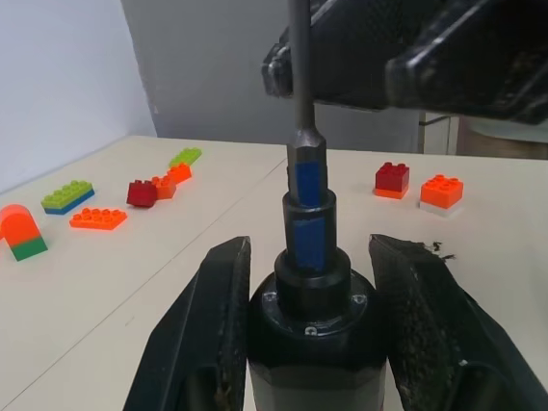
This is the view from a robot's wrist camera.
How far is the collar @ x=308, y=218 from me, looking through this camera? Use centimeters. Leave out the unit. 7.0
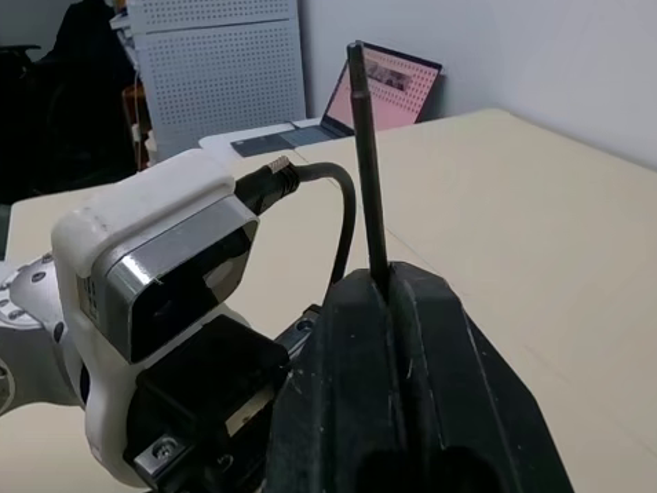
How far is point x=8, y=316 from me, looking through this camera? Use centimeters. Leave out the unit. 21.3
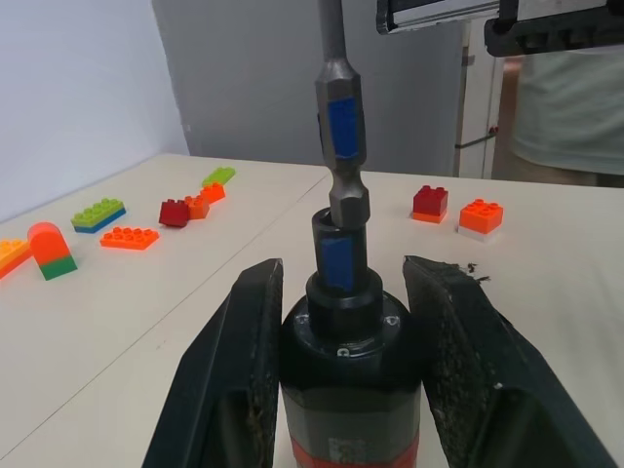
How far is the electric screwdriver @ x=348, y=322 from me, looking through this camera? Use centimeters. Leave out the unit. 7.6
